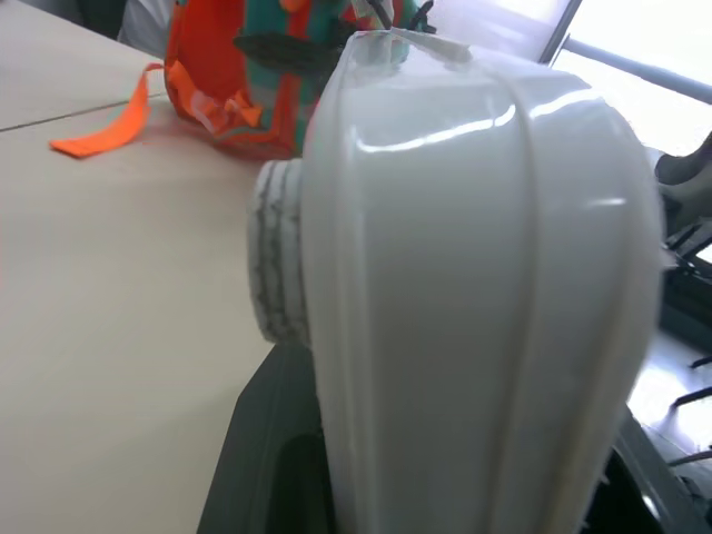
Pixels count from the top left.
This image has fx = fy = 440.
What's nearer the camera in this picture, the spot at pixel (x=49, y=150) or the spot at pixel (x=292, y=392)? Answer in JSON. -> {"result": "spot at pixel (x=292, y=392)"}
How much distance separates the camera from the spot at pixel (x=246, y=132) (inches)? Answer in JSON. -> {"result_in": 13.7}
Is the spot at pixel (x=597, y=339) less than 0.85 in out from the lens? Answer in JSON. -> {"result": false}
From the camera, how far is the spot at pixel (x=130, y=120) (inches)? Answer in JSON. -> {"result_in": 13.7}
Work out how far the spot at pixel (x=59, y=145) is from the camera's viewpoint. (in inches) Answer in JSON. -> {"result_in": 11.6}
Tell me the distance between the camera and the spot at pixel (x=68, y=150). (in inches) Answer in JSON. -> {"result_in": 11.5}
